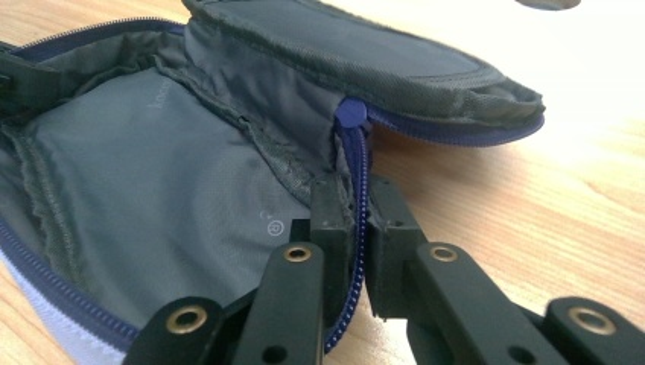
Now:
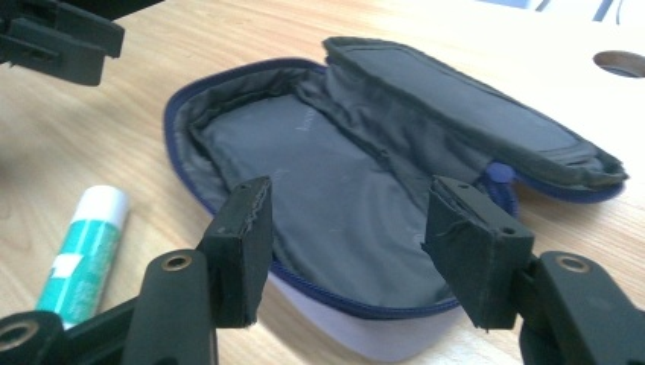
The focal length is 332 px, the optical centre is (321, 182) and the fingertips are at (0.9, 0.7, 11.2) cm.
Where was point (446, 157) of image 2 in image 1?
[299, 107]
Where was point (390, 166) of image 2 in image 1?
[250, 135]
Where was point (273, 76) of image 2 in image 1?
[118, 46]
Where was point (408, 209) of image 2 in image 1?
[268, 188]
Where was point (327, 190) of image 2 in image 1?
[166, 179]
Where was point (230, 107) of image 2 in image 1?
[72, 95]
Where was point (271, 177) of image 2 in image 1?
[96, 172]
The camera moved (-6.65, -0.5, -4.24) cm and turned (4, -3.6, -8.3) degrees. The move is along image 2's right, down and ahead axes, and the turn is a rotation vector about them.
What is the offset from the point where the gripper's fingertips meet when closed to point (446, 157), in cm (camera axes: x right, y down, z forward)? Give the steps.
Same point in image 1: (299, 107)
Lens distortion: small
With the camera's turn undone = (299, 107) rotated by (-4, 3.6, 8.3) degrees = (329, 130)
Shift in x = 329 - 446 = -117 px
Pixels from centre = 329 - 321 = 8 px
Depth = (focal length * move right - pixels from centre * move ahead) / shift = (332 * (-6.65) - 8 * (-4.24)) / (-117) = (-2207.8 - (-33.92)) / (-117) = -2173.88 / (-117) = 18.6 cm
Right of the camera = (x - centre x) * depth / focal length = (446 - 321) * 18.6 / 332 = 7.0 cm
Down from the camera = (y - centre y) * depth / focal length = (157 - 182) * 18.6 / 332 = -1.4 cm
From the fingertips = (right, down, depth) - fingertips = (7.0, -1.4, 18.6) - (0.9, 0.7, 11.2) = (6.1, -2.1, 7.4) cm
Between the fingers? no
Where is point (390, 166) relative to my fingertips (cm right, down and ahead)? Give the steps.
Same point in image 1: (250, 135)
Lens distortion: small
With the camera's turn undone = (250, 135) rotated by (-4, 3.6, 8.3) degrees = (278, 151)
Shift in x = 278 - 390 = -112 px
Pixels from centre = 278 - 321 = -43 px
Depth = (focal length * move right - pixels from centre * move ahead) / shift = (332 * (-6.65) - (-43) * (-4.24)) / (-112) = (-2207.8 - 182.32) / (-112) = -2390.12 / (-112) = 21.3 cm
Right of the camera = (x - centre x) * depth / focal length = (390 - 321) * 21.3 / 332 = 4.4 cm
Down from the camera = (y - centre y) * depth / focal length = (166 - 182) * 21.3 / 332 = -1.0 cm
From the fingertips = (right, down, depth) - fingertips = (4.4, -1.0, 21.3) - (0.9, 0.7, 11.2) = (3.5, -1.7, 10.1) cm
Between the fingers? no
